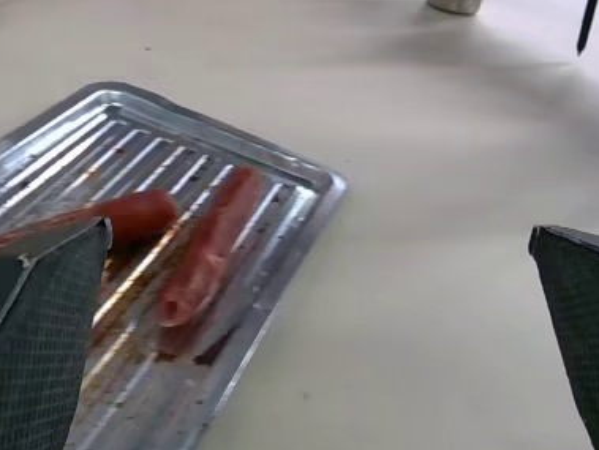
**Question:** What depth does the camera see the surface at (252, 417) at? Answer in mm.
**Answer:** 189 millimeters or so.

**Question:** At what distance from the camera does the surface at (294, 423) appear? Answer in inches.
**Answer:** I'd estimate 7.5 inches.

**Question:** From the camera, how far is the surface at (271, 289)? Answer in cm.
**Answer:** The depth is 22.8 centimeters.

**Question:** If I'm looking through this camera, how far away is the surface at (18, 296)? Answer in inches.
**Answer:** Maybe 2.7 inches.

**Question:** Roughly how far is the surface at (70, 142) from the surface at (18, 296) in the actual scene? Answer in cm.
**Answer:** They're about 23.1 centimeters apart.

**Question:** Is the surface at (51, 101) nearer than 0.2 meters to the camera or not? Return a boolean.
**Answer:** false

